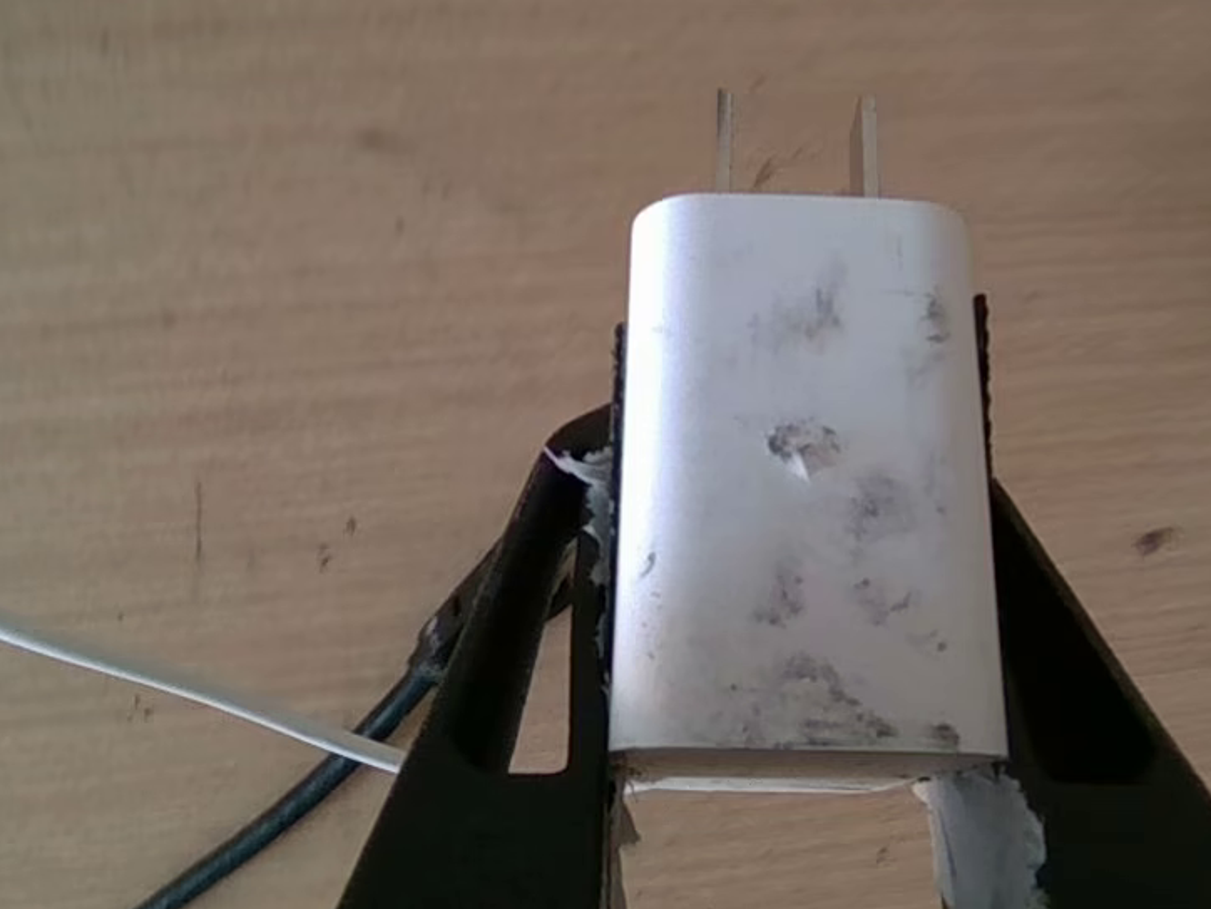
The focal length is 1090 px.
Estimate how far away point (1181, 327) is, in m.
0.239
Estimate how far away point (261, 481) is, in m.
0.224
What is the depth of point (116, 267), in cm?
21.5
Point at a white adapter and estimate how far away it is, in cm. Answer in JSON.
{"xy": [807, 663], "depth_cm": 8.7}
